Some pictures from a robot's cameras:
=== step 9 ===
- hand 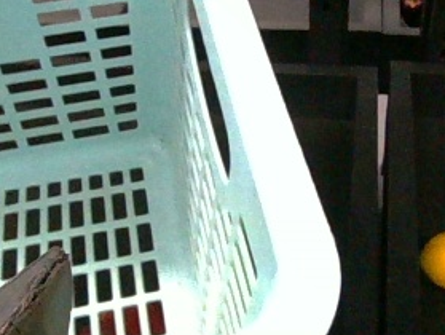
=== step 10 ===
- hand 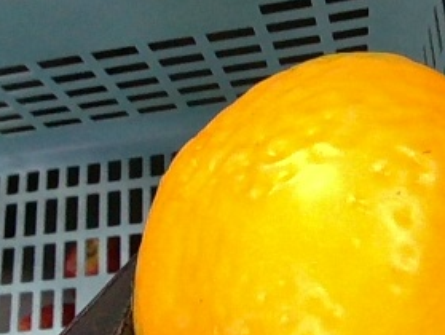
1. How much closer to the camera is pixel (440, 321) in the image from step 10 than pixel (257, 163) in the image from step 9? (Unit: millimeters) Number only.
143
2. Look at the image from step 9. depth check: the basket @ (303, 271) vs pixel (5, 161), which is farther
pixel (5, 161)
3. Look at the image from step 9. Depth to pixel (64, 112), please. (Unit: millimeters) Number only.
415
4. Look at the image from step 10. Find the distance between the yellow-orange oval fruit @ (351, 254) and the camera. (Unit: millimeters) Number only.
64
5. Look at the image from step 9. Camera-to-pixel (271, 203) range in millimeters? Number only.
196
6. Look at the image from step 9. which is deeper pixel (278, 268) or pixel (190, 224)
pixel (190, 224)
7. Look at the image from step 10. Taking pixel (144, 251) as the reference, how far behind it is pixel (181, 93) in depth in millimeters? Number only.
271
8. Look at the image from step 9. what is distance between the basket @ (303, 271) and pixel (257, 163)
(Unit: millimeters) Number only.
41
